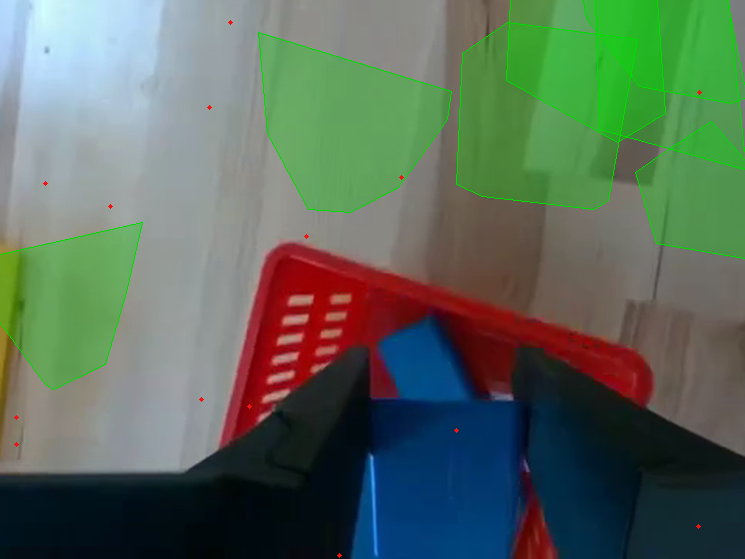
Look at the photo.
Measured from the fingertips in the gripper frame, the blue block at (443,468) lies 0.002 meters to the left, 0.008 meters down and 0.022 meters back.
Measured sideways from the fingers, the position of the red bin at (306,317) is 0.042 meters to the left.
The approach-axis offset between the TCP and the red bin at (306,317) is 0.061 meters.
